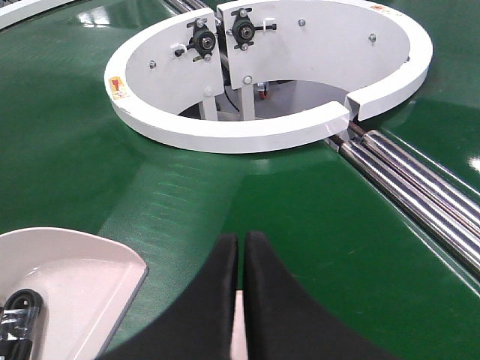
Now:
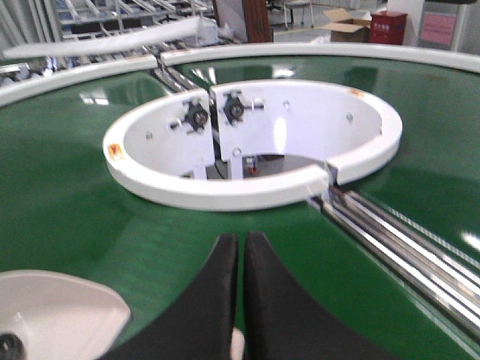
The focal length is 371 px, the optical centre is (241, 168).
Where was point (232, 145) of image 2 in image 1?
[242, 73]
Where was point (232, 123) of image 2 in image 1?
[241, 47]
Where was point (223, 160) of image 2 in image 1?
[233, 87]
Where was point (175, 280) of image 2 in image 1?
[188, 229]
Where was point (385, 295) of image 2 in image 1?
[405, 246]
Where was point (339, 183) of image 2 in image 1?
[360, 119]
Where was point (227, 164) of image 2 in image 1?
[237, 91]
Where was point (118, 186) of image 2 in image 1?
[124, 125]
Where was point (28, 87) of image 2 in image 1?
[21, 7]
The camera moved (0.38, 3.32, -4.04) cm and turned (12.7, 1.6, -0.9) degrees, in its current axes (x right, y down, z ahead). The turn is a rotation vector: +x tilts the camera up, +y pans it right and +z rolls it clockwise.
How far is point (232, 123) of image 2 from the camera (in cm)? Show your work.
Match in image 1: (241, 47)
Lens distortion: small
With the camera's turn undone = (241, 47) rotated by (-12.7, -1.6, 0.9) degrees = (232, 133)
Disparity in y = 133 - 123 = 10 px
Pixels from centre = 133 - 168 = -35 px
Depth = (focal length * move down - pixels from centre * move ahead) / disparity = (371 * 3.32 - (-35) * (-4.04)) / 10 = (1231.72 - 141.4) / 10 = 1090.32 / 10 = 109.0 cm
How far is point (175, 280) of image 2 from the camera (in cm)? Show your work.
Match in image 1: (188, 229)
Lens distortion: small
With the camera's turn undone = (188, 229) rotated by (-12.7, -1.6, 0.9) degrees = (172, 318)
Disparity in y = 318 - 280 = 38 px
Pixels from centre = 318 - 168 = 150 px
Depth = (focal length * move down - pixels from centre * move ahead) / disparity = (371 * 3.32 - 150 * (-4.04)) / 38 = (1231.72 - (-606)) / 38 = 1837.72 / 38 = 48.4 cm
